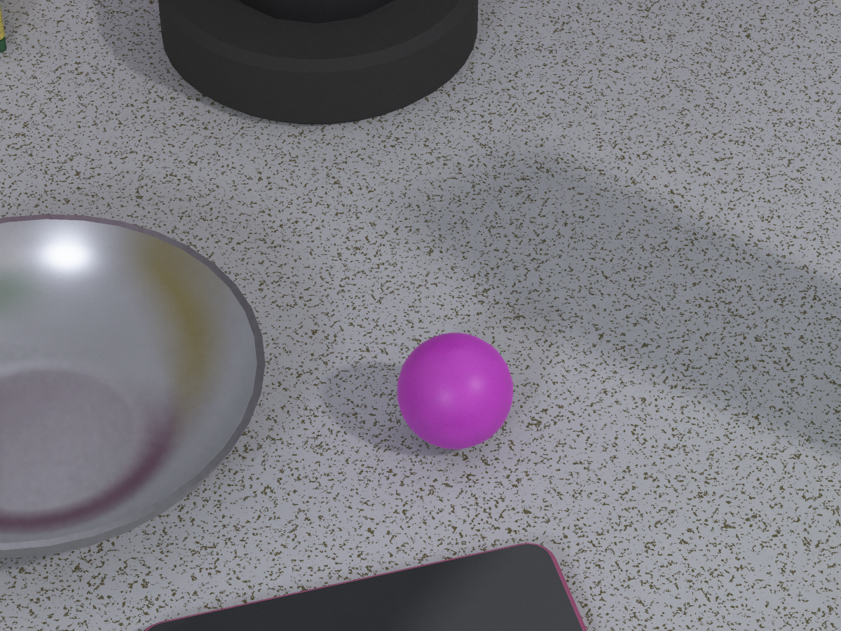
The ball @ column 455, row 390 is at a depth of 84.0 centimeters.
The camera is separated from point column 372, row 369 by 90.0 centimeters.
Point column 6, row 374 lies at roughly 89.3 centimeters from the camera.
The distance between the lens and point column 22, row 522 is 83.7 centimeters.
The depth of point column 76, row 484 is 85.1 centimeters.
